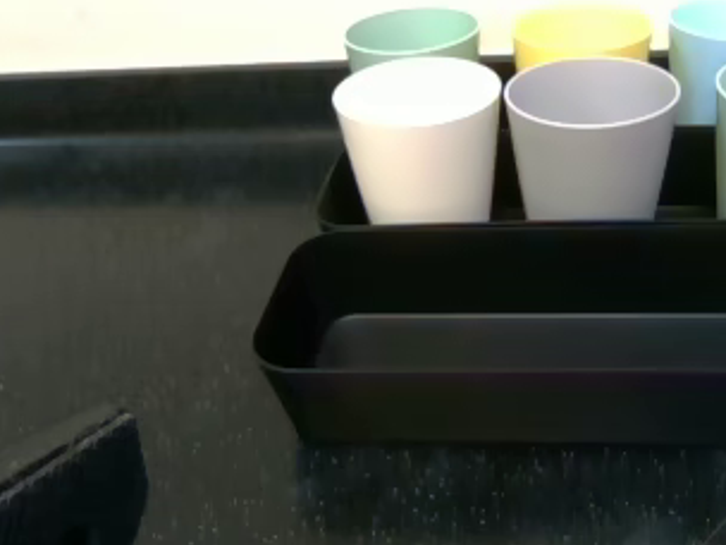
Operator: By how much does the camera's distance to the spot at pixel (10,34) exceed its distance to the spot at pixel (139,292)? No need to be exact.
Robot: about 5 inches
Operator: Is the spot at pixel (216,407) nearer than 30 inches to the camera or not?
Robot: yep
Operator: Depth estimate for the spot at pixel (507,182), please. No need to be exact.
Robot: about 15 inches
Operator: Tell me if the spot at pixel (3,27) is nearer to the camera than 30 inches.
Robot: yep
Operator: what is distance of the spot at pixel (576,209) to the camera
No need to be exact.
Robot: about 13 inches
